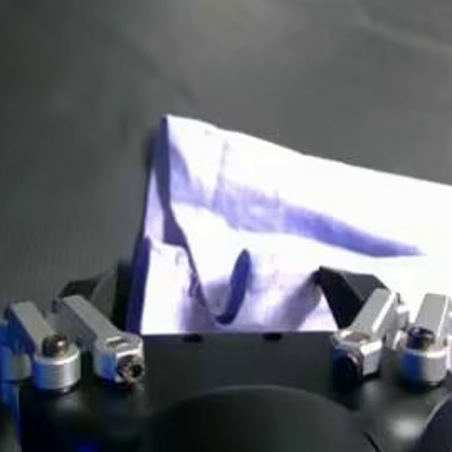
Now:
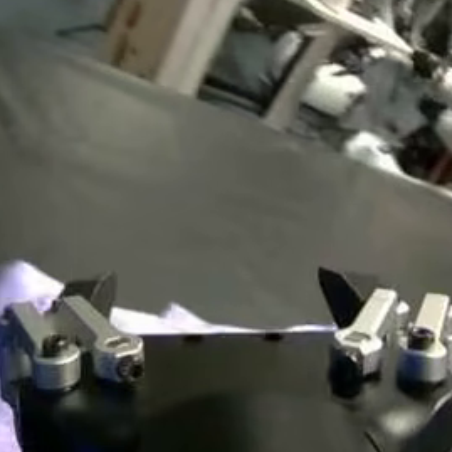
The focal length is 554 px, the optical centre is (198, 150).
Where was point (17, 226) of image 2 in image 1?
[408, 100]
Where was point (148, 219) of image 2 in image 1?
out of view
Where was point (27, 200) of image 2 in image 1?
[403, 75]
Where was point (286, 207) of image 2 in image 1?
out of view
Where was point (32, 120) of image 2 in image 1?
out of view
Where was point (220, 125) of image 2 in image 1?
out of view
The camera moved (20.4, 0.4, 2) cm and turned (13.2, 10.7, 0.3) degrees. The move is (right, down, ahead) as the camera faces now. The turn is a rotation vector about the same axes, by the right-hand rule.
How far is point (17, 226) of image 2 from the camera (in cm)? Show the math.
Match in image 1: (408, 100)
Lens distortion: small
Without the rotation = (408, 100) rotated by (-13.2, -10.7, -0.3) degrees = (297, 227)
Parallax in x = 297 - 17 = 280 px
Pixels from centre = 297 - 198 = 99 px
Depth = (focal length * move right - pixels from centre * move ahead) / parallax = (554 * 20.4 - 99 * 2) / 280 = (11301.6 - 198) / 280 = 11103.6 / 280 = 39.7 cm
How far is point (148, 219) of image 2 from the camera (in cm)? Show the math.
Match in image 1: out of view, so can't triangulate
Estimated depth ~ 46.7 cm
